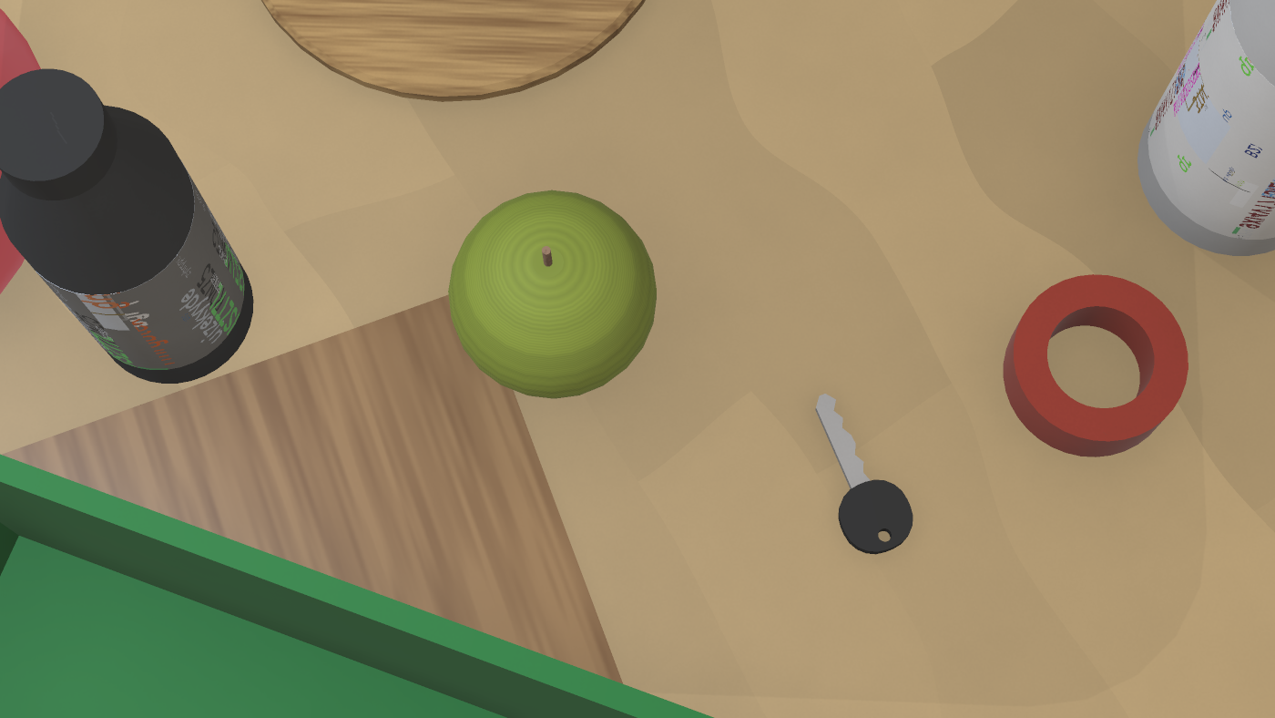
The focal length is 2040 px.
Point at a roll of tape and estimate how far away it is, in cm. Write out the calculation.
Pixel: (1117, 317)
Opposite edges: (1033, 433), (1155, 297)
Apparent size = sqrt((1155 - 1033)^2 + (433 - 297)^2) = 183 px
Real size ≈ 5.5 cm
Distance = focal length * real size / apparent size = 2040 * 5.5 / 183 = 61.3 cm
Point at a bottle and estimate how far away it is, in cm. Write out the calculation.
Pixel: (118, 230)
Opposite edges: (46, 282), (183, 165)
Apparent size = sqrt((183 - 46)^2 + (282 - 165)^2) = 180 px
Real size ≈ 4.8 cm
Distance = focal length * real size / apparent size = 2040 * 4.8 / 180 = 54.4 cm
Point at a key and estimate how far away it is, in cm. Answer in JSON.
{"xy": [864, 494], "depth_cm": 61.4}
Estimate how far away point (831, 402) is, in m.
0.62
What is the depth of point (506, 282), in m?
0.58
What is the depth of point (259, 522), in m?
0.62
